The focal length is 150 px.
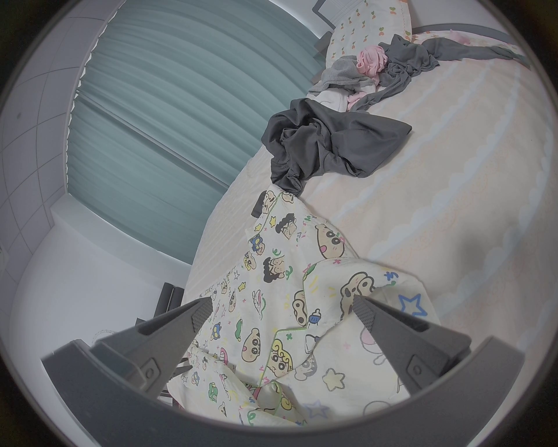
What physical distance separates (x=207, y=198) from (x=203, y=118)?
2.760 feet

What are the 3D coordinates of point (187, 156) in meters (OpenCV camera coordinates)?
(-0.905, -0.674, 1.279)

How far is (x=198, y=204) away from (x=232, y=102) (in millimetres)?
1144

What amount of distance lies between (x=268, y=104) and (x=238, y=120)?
11.78 inches

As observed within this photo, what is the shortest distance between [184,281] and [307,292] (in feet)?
8.52

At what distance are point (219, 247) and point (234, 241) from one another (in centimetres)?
16.7

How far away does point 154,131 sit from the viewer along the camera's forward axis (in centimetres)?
104.9

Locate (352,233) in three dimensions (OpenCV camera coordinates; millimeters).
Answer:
(90, 12, 171)

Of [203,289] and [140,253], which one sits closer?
[203,289]

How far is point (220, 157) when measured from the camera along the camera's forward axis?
4.381ft

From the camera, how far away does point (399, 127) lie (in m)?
0.15

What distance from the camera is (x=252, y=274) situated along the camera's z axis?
0.29m

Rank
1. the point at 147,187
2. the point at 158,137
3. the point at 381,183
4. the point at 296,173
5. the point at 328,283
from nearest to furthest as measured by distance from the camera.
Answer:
the point at 328,283, the point at 381,183, the point at 296,173, the point at 158,137, the point at 147,187

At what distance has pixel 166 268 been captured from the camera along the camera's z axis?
1.99m

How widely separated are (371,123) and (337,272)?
212 millimetres

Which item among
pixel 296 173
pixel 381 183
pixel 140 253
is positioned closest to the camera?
pixel 381 183

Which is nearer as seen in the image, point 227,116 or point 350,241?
point 350,241

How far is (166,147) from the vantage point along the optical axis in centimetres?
117.9

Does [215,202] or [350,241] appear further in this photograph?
[215,202]

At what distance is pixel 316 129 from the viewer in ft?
0.76

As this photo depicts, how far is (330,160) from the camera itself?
0.720ft

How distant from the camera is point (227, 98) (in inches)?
39.96

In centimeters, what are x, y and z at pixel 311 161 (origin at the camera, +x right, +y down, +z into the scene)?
(6.2, -11.8, 26.9)
